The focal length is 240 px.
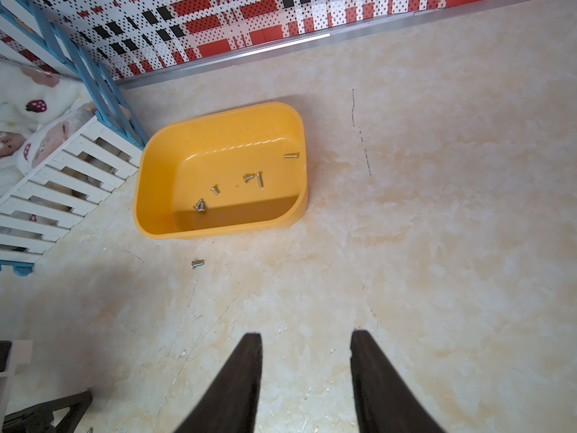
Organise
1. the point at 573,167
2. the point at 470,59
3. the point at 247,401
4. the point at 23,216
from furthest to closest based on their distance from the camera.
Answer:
the point at 23,216
the point at 470,59
the point at 573,167
the point at 247,401

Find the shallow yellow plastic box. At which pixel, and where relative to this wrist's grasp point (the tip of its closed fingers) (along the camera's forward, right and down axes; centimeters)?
(158, 150), offset (28.6, -20.3, -14.4)

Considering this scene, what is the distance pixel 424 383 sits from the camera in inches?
10.25

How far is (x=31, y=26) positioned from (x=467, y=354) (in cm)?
80.3

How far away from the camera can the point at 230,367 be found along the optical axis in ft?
0.252

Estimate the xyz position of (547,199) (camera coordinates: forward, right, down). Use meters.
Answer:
(0.275, 0.313, -0.019)

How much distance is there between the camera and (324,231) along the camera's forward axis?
1.099 feet

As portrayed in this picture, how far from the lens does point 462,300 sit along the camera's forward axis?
0.271 m

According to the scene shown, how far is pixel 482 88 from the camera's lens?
13.07 inches

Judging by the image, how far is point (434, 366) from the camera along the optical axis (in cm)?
26.2

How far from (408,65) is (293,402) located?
0.474 m

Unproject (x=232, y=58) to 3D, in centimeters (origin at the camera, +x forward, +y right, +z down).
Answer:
(50.2, -11.4, -30.1)

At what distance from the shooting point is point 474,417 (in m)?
0.242

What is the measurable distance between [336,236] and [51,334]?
0.468 meters

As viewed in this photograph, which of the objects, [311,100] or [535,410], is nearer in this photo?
[535,410]

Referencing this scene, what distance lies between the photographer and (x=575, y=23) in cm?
32.2

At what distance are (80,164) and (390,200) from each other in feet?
1.523
